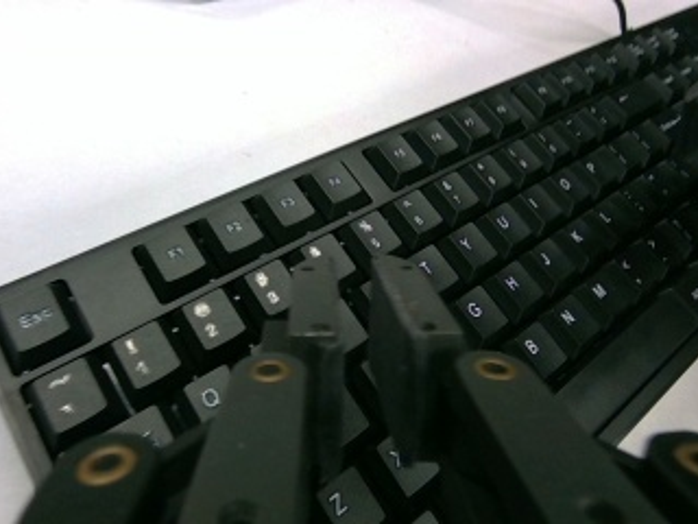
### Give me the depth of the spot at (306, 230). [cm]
Maybe 14.8 cm.

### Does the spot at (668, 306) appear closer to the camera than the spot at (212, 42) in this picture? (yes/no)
Yes.

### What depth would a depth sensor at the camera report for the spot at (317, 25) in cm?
Close to 23.1 cm.

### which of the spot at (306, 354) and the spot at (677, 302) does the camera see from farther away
The spot at (677, 302) sits farther back.

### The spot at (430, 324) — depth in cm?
8.0 cm from the camera.

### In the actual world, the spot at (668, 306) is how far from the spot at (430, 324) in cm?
Around 13.7 cm, point to point.

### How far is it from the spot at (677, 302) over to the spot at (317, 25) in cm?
The distance is about 19.4 cm.

